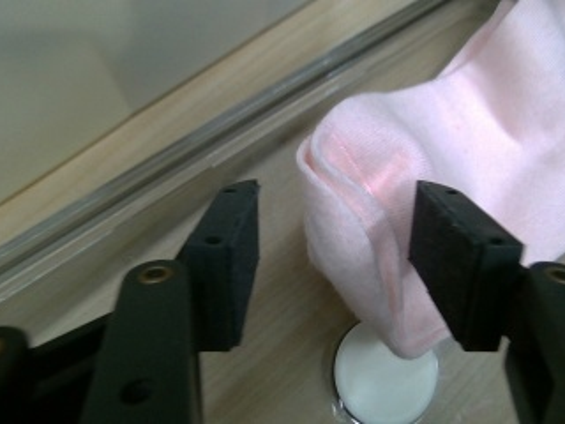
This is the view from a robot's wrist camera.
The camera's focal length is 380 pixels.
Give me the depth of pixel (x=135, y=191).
approx. 5.3 inches

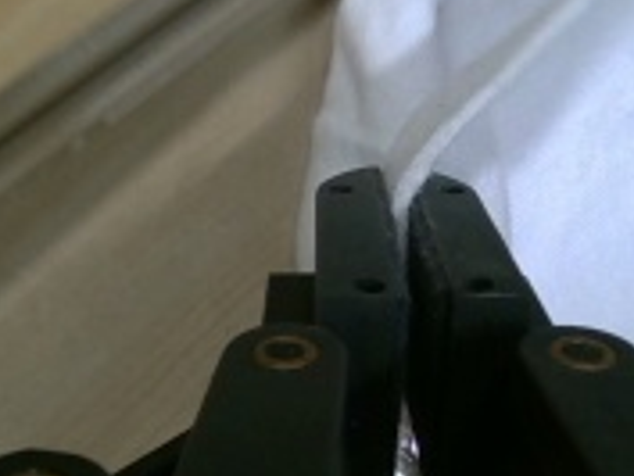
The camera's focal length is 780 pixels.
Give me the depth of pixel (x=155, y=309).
approx. 5.4 inches

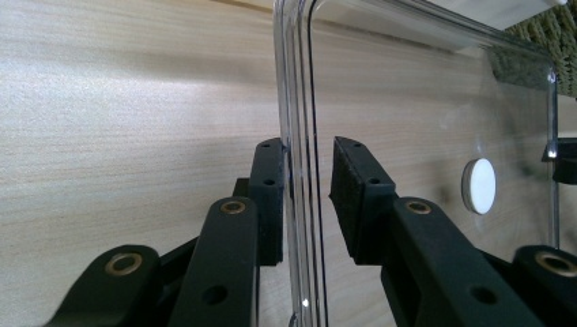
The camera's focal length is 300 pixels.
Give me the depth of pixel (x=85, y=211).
approx. 3.8 inches

